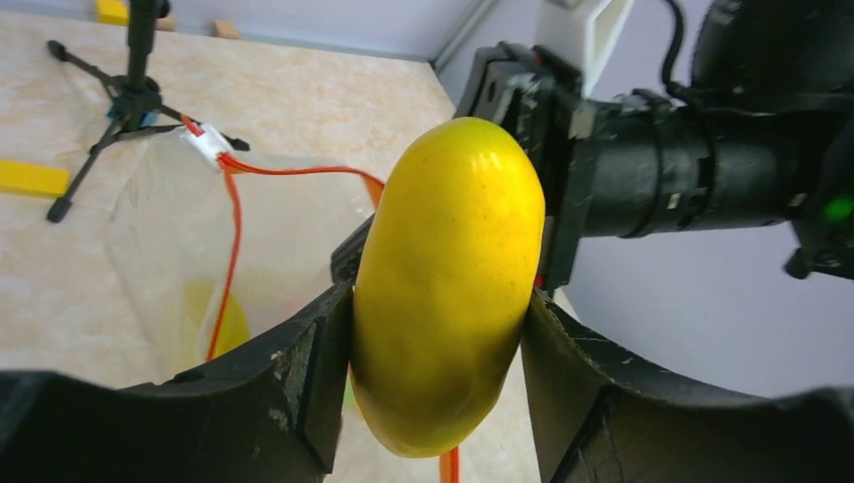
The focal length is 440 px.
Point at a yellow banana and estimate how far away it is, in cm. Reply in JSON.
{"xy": [448, 281], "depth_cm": 10.8}
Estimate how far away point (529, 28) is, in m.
0.749
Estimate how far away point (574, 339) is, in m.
0.095
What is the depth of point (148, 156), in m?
0.435
